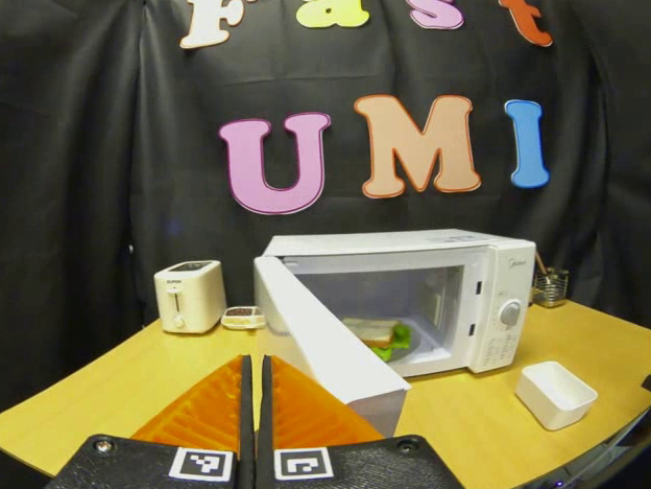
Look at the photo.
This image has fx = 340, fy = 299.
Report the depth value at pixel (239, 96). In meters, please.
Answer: 0.836
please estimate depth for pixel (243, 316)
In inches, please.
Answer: 31.8
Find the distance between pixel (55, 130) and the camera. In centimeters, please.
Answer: 52.7
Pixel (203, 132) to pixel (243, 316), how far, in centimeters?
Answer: 59.2
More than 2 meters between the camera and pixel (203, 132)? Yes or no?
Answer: No
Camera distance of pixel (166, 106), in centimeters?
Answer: 84.4
